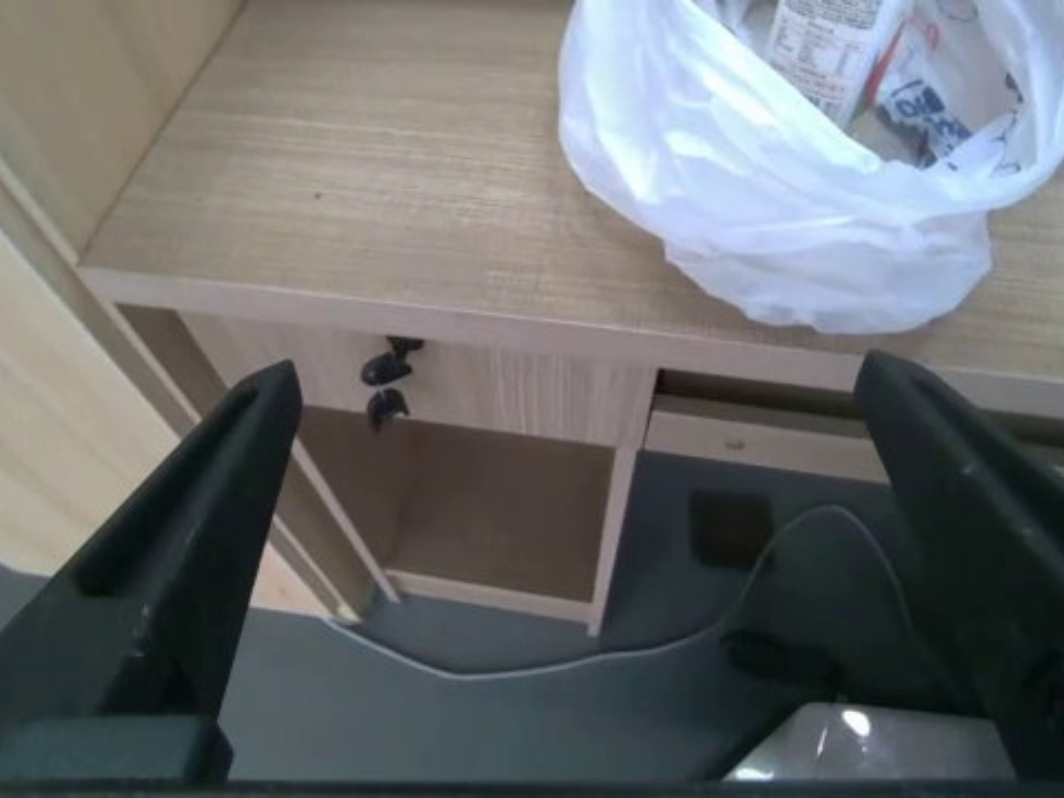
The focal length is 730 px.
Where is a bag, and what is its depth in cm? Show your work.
Location: (830, 236)
Edges: (573, 167), (1056, 167)
Size in pixels = 1056 - 573 = 483 px
Physical size ≈ 20.9 cm
Depth = focal length · physical size / size in pixels = 730 · 20.9 / 483 = 31.6 cm
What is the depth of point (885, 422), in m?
0.121
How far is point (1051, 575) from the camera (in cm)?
8.2
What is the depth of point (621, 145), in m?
0.322
